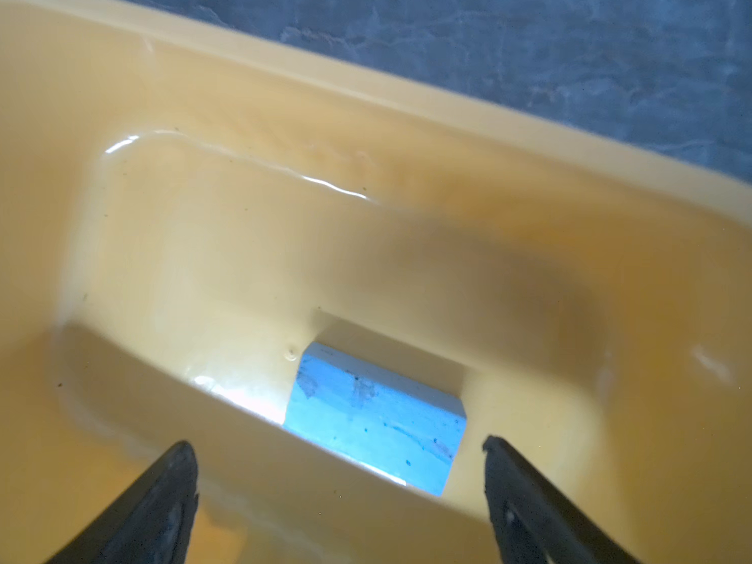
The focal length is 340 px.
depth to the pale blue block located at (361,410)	11.9 cm
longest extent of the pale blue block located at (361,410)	5.9 cm
